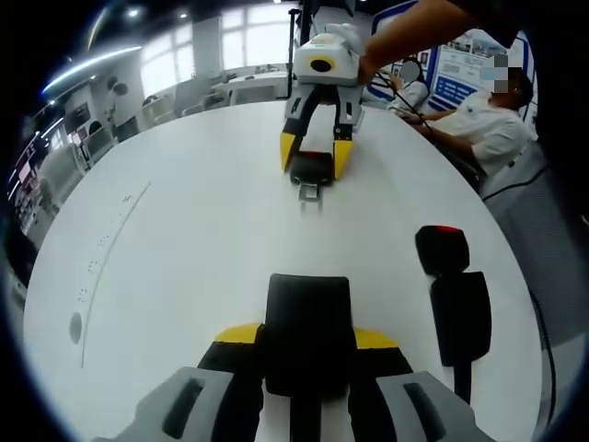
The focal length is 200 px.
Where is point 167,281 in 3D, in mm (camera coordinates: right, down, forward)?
(-123, 40, 144)

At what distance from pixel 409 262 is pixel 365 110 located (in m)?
0.567

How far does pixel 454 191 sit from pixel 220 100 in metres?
2.779

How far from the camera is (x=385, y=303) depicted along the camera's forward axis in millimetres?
139

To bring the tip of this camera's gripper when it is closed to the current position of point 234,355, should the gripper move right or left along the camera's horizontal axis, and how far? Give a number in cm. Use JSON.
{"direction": "left", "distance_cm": 3.5}

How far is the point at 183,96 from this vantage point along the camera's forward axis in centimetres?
170.5

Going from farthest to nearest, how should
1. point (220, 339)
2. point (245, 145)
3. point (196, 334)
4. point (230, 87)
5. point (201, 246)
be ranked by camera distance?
point (230, 87)
point (245, 145)
point (201, 246)
point (196, 334)
point (220, 339)

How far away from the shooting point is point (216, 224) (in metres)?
0.187

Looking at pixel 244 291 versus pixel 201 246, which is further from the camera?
pixel 201 246

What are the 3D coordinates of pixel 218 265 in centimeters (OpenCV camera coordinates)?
(-7.3, 2.4, 15.7)

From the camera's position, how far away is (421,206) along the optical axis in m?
0.213

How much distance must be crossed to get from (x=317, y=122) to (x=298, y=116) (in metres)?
0.201

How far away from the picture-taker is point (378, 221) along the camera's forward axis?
0.635ft

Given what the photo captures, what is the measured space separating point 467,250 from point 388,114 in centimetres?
57.6

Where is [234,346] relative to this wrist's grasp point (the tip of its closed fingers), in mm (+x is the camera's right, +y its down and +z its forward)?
(-37, -5, -35)

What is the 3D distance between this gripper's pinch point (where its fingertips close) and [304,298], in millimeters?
25

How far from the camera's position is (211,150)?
0.298m

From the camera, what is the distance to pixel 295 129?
0.734ft

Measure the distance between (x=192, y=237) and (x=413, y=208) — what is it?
0.251 m

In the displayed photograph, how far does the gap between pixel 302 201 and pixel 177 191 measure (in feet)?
0.580

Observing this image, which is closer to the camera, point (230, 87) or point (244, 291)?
point (244, 291)

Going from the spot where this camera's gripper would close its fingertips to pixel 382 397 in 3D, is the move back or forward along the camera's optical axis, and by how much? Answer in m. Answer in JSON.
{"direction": "back", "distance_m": 0.068}

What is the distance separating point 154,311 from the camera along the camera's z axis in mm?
124

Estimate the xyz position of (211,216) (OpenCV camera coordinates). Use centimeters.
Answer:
(-9.9, -2.3, 19.4)

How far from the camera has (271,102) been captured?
52.8cm

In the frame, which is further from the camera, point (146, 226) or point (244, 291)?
point (146, 226)

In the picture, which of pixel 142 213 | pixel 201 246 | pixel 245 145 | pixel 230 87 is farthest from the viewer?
pixel 230 87
